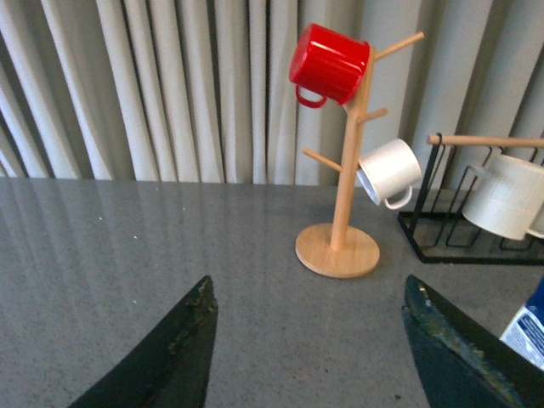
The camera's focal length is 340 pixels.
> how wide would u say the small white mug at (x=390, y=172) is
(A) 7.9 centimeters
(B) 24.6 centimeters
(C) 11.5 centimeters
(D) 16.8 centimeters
(A)
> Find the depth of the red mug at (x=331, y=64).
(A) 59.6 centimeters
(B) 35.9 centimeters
(B)
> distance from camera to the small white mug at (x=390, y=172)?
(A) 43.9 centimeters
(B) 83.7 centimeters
(A)
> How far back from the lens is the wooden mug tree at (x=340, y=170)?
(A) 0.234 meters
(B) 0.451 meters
(B)
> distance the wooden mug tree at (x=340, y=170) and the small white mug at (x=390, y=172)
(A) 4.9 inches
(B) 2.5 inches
(B)
